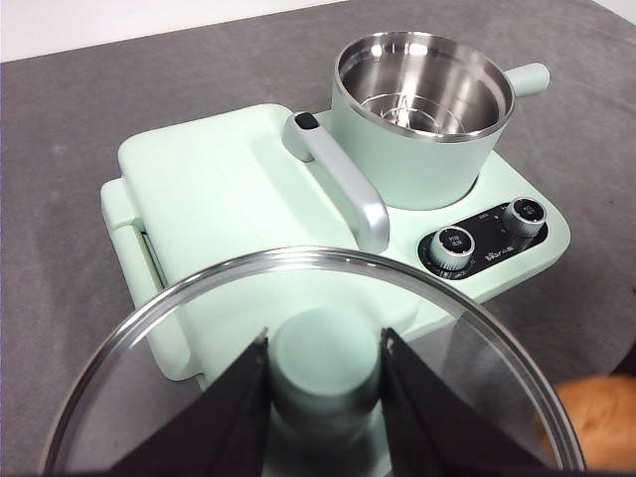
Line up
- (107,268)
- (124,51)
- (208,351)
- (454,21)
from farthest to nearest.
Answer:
1. (454,21)
2. (124,51)
3. (107,268)
4. (208,351)

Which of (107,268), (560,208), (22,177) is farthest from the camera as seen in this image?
(560,208)

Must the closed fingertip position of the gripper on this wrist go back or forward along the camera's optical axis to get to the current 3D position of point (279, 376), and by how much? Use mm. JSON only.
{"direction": "back", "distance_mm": 21}

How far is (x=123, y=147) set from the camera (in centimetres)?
38.8

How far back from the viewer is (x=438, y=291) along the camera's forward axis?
7.25 inches

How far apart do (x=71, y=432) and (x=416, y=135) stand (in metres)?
0.294

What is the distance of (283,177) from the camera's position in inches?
15.01

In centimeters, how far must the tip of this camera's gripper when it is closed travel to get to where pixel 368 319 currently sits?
6.8

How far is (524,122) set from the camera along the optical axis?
0.608 metres

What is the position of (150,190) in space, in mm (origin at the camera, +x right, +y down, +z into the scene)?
(-139, -39, 360)

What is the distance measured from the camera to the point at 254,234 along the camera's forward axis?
34.1 cm

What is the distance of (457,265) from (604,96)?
481mm

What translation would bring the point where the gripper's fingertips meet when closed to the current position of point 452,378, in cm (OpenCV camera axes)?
(4.9, 2.5, 5.4)

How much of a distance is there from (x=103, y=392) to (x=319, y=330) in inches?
3.38

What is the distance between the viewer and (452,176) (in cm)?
38.7

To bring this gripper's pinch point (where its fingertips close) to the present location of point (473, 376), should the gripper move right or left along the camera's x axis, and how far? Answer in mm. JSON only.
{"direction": "right", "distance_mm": 55}

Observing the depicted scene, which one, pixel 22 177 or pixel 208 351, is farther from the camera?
pixel 22 177

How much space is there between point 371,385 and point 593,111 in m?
0.678

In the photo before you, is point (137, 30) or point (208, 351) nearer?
point (208, 351)

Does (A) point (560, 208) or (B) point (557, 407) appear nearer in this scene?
(B) point (557, 407)

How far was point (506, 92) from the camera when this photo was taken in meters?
0.399

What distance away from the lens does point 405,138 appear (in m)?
0.356

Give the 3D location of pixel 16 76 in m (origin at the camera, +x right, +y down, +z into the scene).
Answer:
(-0.392, -0.207, 0.573)

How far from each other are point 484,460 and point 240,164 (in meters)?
0.347

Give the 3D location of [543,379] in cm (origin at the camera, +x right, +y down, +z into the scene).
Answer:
(7.4, 4.8, 15.4)

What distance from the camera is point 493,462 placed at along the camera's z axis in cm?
6.7

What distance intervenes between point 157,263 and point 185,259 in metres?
0.029
